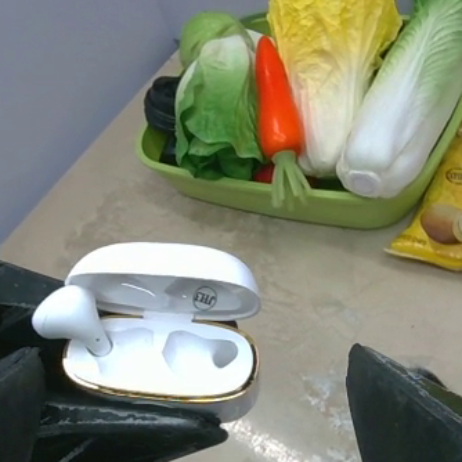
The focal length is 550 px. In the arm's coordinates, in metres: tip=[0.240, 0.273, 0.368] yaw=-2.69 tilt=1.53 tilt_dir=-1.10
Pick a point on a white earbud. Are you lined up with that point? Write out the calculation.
White earbud: at (65, 316)
Spot straight below the gripper: (192, 358)
Gap right in the image ≈ -0.026 m
Gap up in the image ≈ 0.005 m
Image right, in the arm's axes = (cos(yaw), sin(yaw)) = (cos(-2.69), sin(-2.69)) = (-0.900, -0.436)
Image up, in the arm's axes = (-sin(yaw), cos(yaw)) = (0.436, -0.900)
Move = gap right · image right + gap up · image up = -0.026 · (-0.900, -0.436) + 0.005 · (0.436, -0.900) = (0.026, 0.007) m
Goal = tip + move = (0.240, 0.273) + (0.026, 0.007) = (0.266, 0.280) m
Length of the move = √(0.026² + 0.007²) = 0.027 m
Lined up (within 0.02 m)? 0.027 ≥ 0.02, so no
